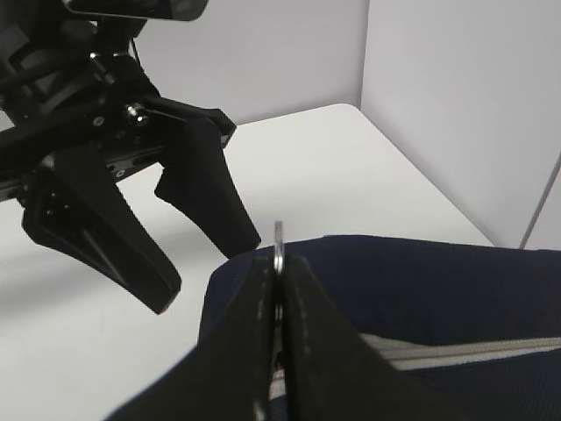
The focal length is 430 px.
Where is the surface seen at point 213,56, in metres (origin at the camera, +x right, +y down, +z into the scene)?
(-0.106, -0.211, 0.660)

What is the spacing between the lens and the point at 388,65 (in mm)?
663

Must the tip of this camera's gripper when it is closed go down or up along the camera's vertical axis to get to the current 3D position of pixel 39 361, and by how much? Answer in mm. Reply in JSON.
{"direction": "down", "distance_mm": 134}

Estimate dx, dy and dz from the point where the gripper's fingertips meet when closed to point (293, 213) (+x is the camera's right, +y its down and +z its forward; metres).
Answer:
(0.015, -0.001, 0.437)

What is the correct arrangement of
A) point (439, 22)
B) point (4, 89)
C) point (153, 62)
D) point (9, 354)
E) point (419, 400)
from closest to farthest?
1. point (419, 400)
2. point (4, 89)
3. point (9, 354)
4. point (439, 22)
5. point (153, 62)

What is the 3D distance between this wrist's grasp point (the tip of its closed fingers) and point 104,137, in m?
0.148

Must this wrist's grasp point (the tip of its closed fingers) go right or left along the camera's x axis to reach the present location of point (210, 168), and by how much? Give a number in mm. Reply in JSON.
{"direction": "left", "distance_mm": 38}

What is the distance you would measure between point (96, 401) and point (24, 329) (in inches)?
5.03

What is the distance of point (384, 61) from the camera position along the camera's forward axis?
26.50 inches

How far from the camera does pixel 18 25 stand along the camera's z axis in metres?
0.218

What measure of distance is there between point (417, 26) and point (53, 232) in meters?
0.516

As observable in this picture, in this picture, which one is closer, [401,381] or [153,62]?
[401,381]

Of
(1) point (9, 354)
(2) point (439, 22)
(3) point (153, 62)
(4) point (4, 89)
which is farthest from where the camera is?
(3) point (153, 62)

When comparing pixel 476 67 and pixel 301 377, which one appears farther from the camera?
pixel 476 67

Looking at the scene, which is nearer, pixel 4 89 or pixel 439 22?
pixel 4 89

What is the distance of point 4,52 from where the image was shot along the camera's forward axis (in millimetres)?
222

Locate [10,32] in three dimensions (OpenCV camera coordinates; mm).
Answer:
(-139, -82, 221)

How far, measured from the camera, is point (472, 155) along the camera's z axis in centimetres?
50.6

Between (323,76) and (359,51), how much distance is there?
0.073 m

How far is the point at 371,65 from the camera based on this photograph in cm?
72.2

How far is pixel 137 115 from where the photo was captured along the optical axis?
9.06 inches

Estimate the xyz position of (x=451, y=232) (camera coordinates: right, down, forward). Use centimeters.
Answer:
(20.0, 4.5, 51.0)

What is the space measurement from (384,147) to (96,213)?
53.5 cm

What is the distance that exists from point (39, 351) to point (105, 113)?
0.316 meters

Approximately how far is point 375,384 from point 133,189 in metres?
0.603

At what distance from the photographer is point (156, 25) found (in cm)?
60.6

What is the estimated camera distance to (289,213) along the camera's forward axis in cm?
55.8
